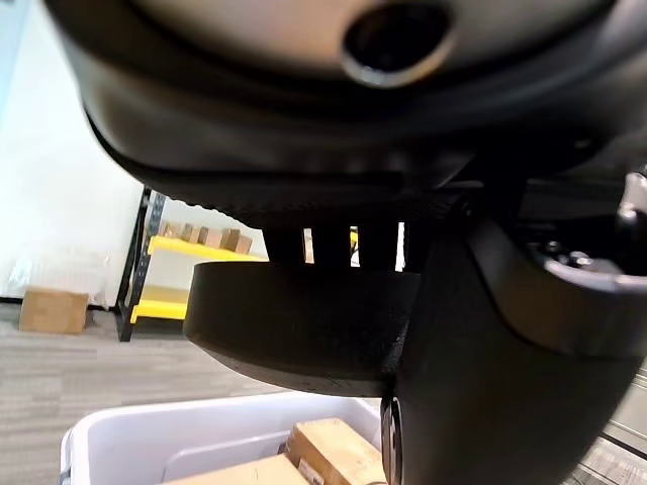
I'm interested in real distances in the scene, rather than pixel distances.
direct distance pixel (475, 454)–pixel (22, 466) - 112.4 centimeters
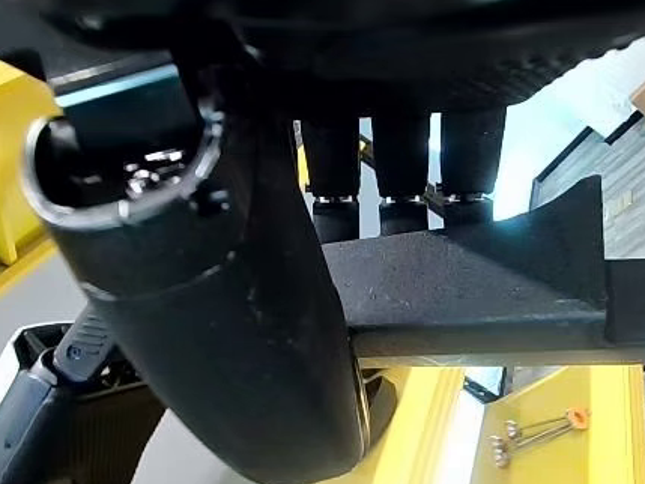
direct distance pixel (78, 340)–pixel (256, 370) - 14.9 centimeters
